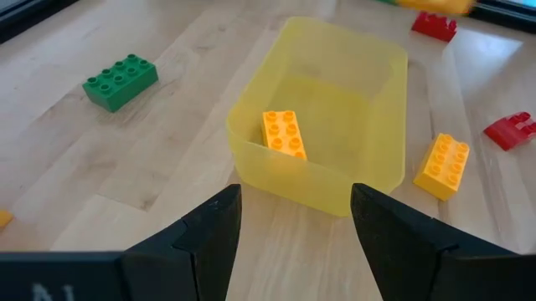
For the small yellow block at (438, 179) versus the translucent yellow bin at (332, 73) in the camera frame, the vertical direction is down.
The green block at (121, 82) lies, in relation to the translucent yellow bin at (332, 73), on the left side of it in the image.
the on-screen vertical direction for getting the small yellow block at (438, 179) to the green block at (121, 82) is up
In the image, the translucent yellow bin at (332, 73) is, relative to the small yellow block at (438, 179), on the left.
